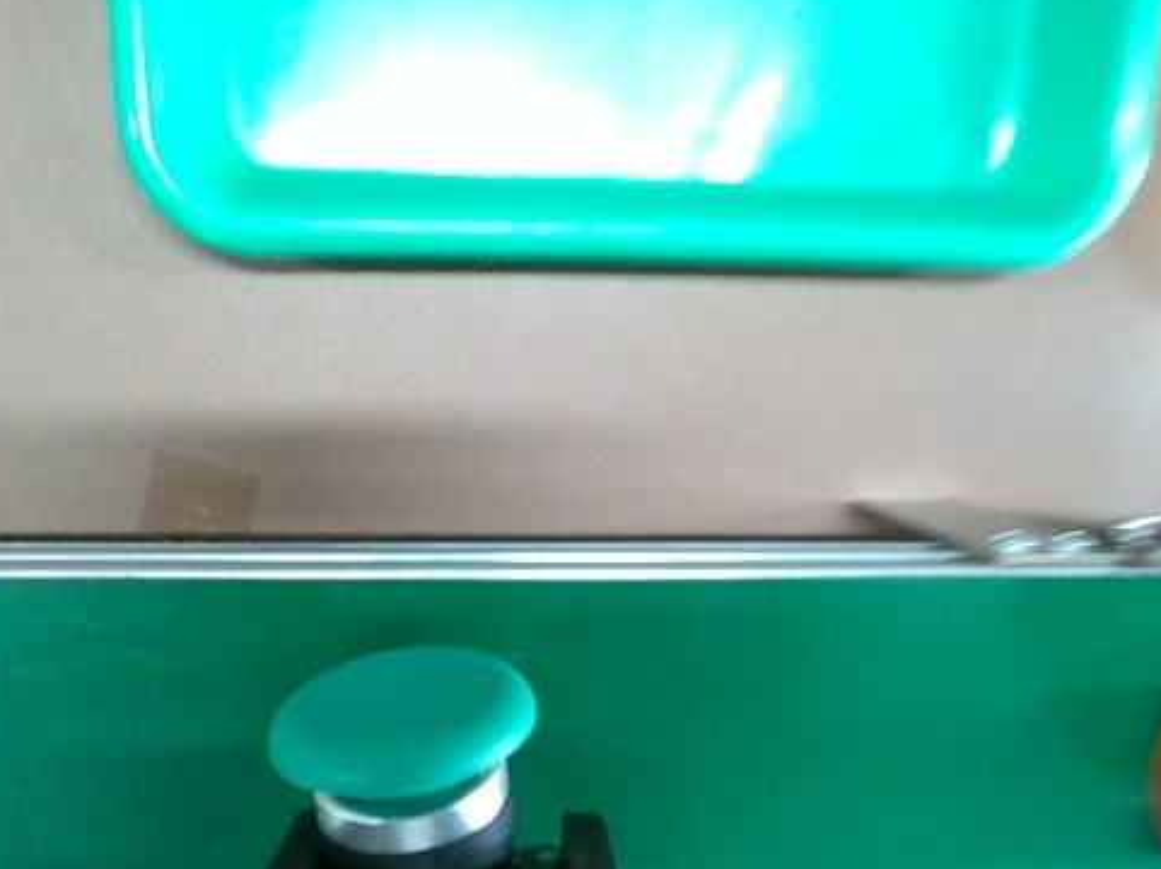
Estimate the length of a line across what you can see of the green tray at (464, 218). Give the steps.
Actual size ≈ 25.5 cm
Edges: (117, 109), (1157, 109)
Size in the image = 1157 − 117 = 1040 px
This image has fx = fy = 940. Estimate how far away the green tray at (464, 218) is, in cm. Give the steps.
Depth = focal length × actual size / size in the image = 940 × 25.5 / 1040 = 23.0 cm
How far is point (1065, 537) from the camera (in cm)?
22.6
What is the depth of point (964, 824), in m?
0.224
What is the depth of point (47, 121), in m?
0.232
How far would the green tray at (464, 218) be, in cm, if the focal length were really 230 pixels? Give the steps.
Depth = focal length × actual size / size in the image = 230 × 25.5 / 1040 = 5.6 cm
